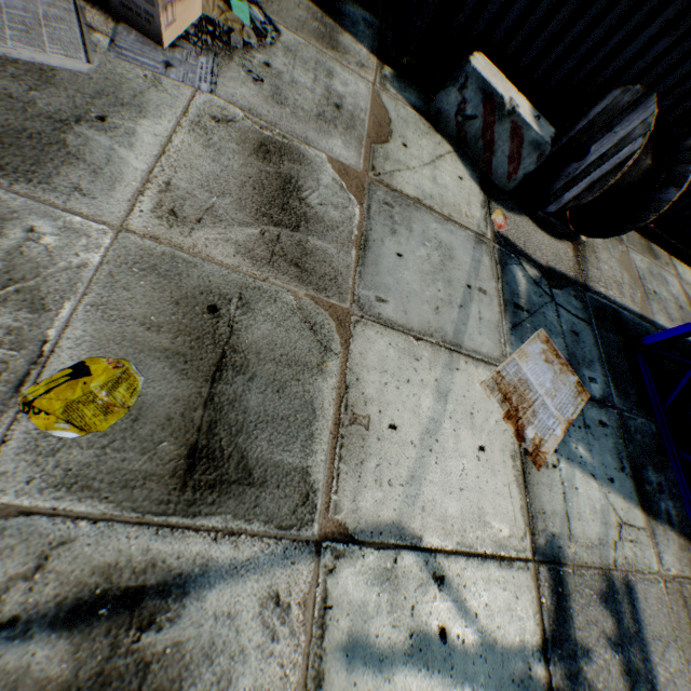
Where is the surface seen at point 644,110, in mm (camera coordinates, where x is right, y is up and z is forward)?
(3898, 3067, 4512)

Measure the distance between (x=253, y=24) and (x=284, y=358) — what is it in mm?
4467

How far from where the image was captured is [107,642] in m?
1.75

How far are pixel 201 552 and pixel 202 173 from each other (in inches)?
119

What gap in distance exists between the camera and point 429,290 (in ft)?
12.8

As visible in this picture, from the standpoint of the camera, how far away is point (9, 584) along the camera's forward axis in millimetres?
1681

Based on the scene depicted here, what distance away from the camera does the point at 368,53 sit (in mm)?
5395

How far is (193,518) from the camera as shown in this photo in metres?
2.11

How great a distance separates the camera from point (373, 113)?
478 centimetres

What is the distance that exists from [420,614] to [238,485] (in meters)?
1.63

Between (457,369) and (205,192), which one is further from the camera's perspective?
(457,369)

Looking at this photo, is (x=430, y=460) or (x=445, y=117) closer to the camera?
(x=430, y=460)

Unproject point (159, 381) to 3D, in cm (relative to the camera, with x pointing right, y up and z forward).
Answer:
(-125, -24, 231)

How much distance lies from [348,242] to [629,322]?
537 centimetres

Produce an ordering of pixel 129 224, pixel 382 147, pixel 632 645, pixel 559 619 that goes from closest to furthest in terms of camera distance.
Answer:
pixel 129 224, pixel 559 619, pixel 632 645, pixel 382 147

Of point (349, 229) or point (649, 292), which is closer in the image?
point (349, 229)

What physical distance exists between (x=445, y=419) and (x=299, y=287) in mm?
1839

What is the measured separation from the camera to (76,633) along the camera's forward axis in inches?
67.6

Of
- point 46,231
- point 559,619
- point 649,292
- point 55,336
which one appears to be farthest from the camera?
point 649,292

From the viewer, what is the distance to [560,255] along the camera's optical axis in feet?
18.7

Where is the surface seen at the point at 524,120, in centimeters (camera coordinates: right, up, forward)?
(253, 319, 489)

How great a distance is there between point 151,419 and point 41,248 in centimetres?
137

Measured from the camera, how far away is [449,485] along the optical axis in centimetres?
302
